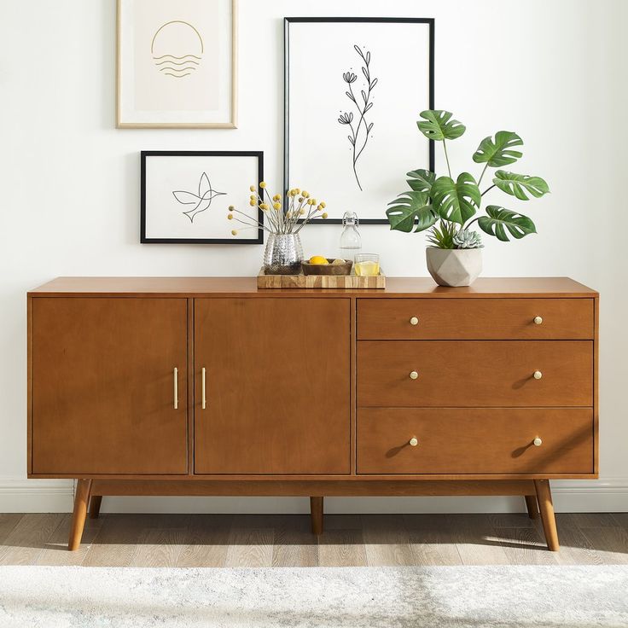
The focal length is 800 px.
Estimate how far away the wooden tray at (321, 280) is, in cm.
249.0
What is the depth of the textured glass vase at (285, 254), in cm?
258.8
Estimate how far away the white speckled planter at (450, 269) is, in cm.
253.3
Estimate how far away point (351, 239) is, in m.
2.736
